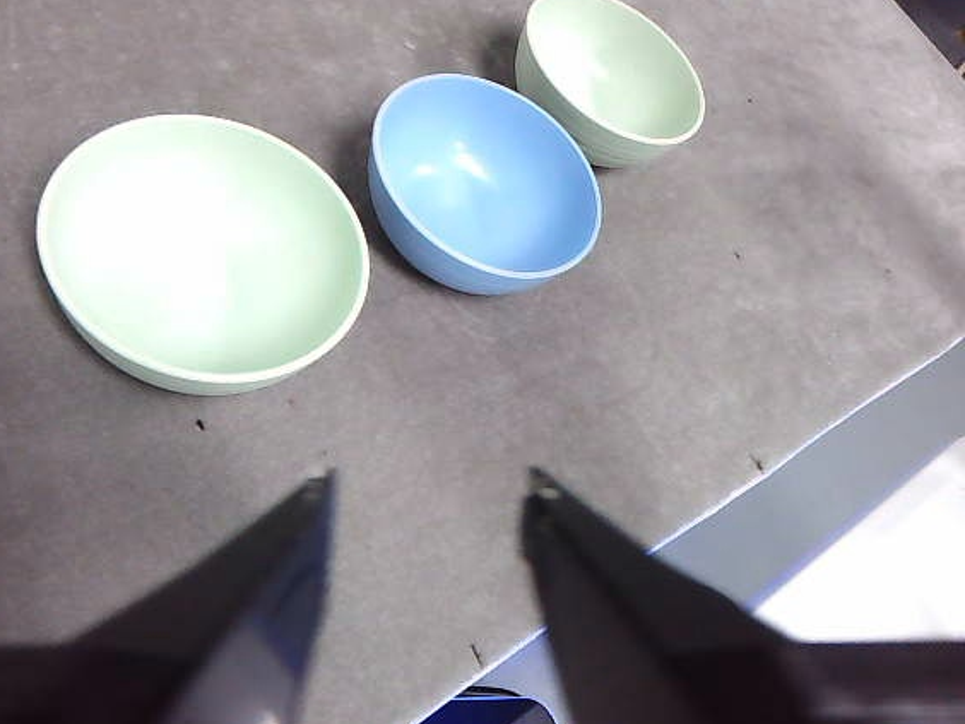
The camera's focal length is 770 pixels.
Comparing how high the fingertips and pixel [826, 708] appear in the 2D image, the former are higher.
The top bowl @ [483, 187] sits 478 millimeters from the camera.
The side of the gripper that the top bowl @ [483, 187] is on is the right.
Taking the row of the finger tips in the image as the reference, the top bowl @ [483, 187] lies above it.
